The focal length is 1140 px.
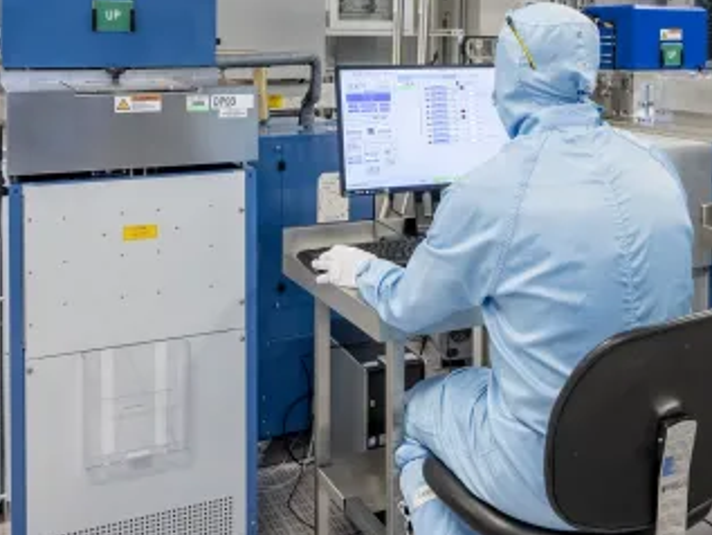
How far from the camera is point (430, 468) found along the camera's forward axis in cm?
187

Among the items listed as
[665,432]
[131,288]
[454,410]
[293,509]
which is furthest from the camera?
[293,509]

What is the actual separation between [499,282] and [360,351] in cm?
138

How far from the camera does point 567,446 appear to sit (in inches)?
57.8

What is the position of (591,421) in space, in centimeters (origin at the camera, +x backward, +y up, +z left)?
(-146, -20, -31)

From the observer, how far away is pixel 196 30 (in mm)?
2413

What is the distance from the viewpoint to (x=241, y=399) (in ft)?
8.26

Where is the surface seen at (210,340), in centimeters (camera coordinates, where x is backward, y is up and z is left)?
(-246, -15, 31)

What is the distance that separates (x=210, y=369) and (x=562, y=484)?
45.1 inches

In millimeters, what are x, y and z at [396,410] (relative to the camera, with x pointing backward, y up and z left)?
(-2274, -284, -83)

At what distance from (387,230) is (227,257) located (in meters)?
0.49

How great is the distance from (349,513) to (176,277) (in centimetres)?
63

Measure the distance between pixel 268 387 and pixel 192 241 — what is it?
98cm

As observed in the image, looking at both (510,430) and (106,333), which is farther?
(106,333)

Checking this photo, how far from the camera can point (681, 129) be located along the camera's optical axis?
3.22m

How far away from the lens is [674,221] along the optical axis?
67.6 inches

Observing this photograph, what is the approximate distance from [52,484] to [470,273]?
112cm

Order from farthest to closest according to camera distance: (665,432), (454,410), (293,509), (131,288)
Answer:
1. (293,509)
2. (131,288)
3. (454,410)
4. (665,432)

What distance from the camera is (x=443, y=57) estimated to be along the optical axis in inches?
180

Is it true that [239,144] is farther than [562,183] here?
Yes

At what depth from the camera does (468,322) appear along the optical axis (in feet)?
6.38

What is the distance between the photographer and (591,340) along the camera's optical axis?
65.9 inches
